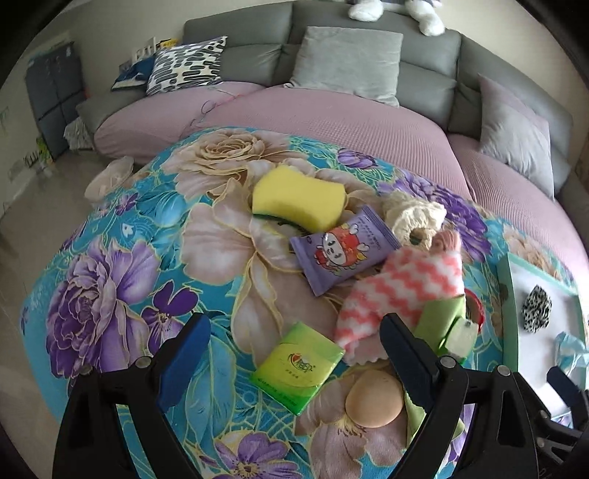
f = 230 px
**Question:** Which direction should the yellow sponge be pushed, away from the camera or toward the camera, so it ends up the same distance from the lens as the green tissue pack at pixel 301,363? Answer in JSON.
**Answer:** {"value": "toward the camera"}

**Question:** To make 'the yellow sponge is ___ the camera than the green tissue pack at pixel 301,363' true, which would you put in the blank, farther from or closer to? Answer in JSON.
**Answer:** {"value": "farther from"}

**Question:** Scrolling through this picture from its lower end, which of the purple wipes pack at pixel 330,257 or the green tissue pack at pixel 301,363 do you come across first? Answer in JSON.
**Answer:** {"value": "the green tissue pack"}

